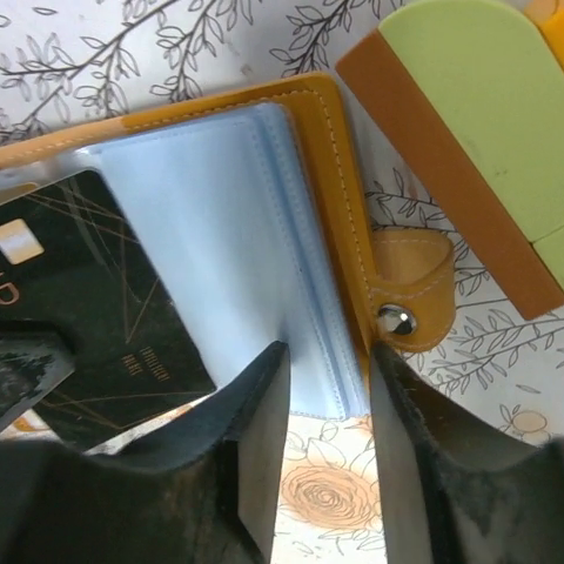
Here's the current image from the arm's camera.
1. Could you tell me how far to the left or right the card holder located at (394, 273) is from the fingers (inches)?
0.7 inches right
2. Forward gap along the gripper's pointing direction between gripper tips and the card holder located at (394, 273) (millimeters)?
7 millimeters
